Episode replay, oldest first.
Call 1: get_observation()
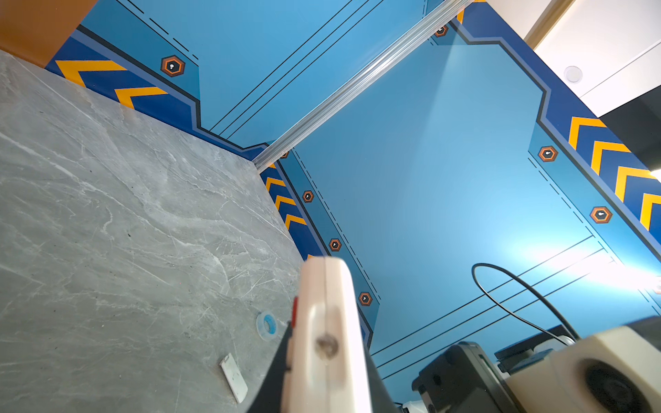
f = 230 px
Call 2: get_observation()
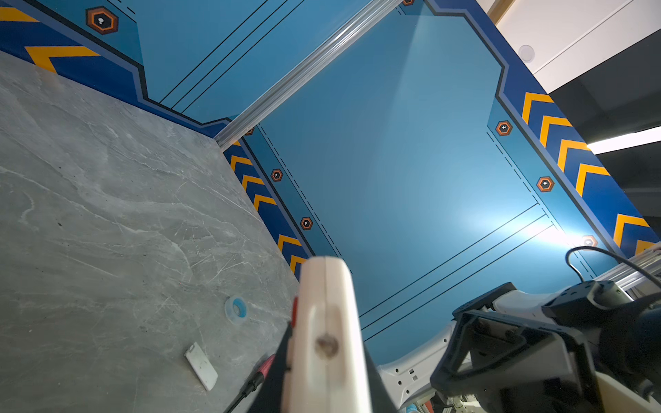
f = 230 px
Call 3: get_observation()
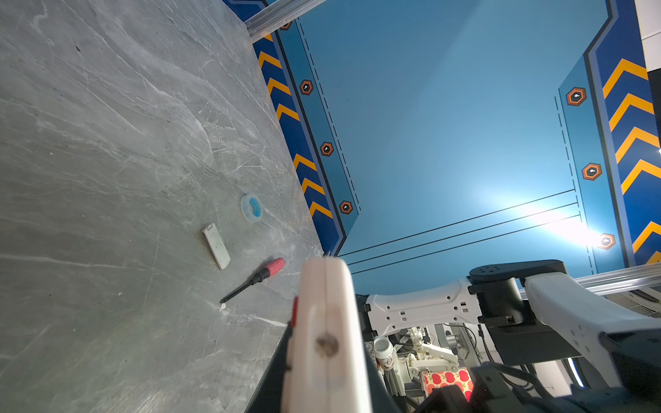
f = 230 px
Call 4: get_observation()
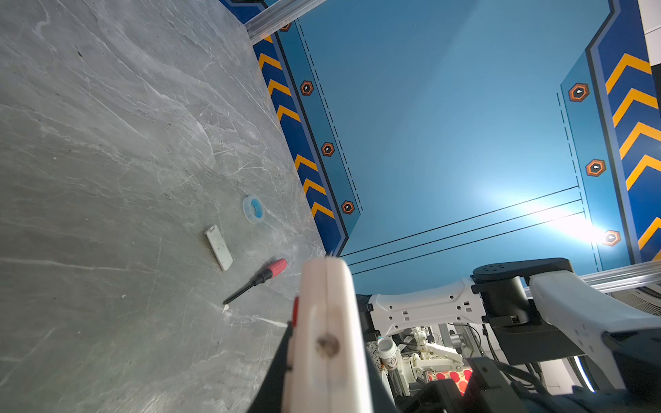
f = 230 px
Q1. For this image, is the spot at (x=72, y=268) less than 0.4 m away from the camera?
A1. yes

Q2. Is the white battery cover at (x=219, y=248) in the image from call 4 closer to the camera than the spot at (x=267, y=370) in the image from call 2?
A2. no

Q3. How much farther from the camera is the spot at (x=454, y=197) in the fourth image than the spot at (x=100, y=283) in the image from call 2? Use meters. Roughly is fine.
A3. 0.44 m

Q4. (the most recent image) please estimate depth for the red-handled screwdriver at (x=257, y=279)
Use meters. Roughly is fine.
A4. 0.38 m

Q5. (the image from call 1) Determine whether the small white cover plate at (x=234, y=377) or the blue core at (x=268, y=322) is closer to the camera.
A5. the small white cover plate

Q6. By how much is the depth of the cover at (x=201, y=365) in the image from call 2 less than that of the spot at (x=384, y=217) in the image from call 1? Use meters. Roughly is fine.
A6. 0.47 m

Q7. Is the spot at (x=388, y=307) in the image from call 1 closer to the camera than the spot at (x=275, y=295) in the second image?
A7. no

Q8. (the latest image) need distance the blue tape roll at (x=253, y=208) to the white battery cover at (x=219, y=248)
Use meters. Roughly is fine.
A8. 0.13 m

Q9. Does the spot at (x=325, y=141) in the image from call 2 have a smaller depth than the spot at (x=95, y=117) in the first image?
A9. no

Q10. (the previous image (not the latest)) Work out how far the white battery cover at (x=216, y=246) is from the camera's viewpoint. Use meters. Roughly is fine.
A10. 0.32 m

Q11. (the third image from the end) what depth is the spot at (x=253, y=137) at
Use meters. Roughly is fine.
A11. 0.86 m

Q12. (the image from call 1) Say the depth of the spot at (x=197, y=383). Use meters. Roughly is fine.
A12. 0.30 m

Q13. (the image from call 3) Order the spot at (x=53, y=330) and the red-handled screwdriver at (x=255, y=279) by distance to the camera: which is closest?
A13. the spot at (x=53, y=330)

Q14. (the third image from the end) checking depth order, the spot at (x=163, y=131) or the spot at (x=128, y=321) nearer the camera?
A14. the spot at (x=128, y=321)

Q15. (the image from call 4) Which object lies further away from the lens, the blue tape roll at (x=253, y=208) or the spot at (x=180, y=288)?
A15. the blue tape roll at (x=253, y=208)

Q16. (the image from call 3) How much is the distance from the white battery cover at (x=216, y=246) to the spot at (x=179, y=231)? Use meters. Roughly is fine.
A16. 0.05 m

